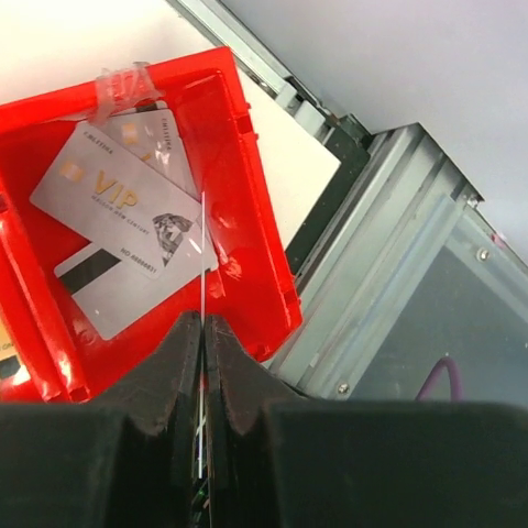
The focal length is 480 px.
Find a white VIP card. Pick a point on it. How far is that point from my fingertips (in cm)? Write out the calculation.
Where the fingertips would meet: pixel (200, 322), depth ≈ 14.9 cm
White VIP card: pixel (101, 191), depth ≈ 26.9 cm
Forward = object depth - fingertip depth = 26.9 - 14.9 = 12.0 cm
Right of the fingertips ≈ -5.8 cm
Down from the fingertips ≈ -5.8 cm
Distance = √(forward² + right² + down²) = √(12.0² + (-5.8)² + (-5.8)²) = 14.5 cm
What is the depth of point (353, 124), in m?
0.367
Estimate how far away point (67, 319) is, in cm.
27.1
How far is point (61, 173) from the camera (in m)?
0.259
